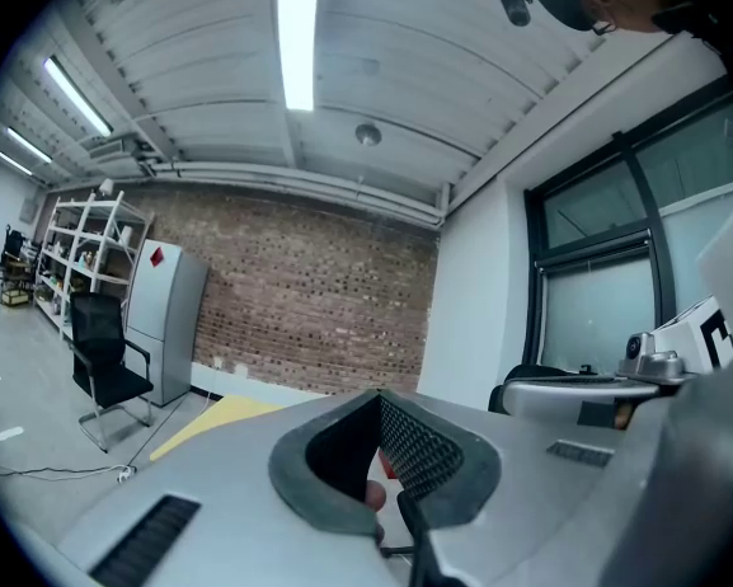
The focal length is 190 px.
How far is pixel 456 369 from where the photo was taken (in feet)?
4.877

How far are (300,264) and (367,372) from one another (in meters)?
1.374

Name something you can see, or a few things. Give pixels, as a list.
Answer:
- tan table [215,422]

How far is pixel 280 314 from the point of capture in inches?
74.97

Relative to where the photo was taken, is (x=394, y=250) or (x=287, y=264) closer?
(x=287, y=264)

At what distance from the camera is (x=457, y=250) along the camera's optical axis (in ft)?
6.098

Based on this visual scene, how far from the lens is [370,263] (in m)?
2.128

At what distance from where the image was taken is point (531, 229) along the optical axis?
120.6 centimetres

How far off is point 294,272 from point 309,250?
11.26 inches

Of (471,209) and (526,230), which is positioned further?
(471,209)

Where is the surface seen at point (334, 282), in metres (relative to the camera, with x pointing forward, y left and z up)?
(2.038, 0.340, 0.116)

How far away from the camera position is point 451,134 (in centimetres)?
125.8

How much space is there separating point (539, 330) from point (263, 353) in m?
2.441

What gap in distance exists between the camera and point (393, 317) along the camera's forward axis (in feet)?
6.917

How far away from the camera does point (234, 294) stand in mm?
1837

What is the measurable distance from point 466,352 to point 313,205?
219.4 centimetres

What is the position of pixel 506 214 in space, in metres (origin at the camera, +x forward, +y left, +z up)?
(1.220, -1.077, 0.624)
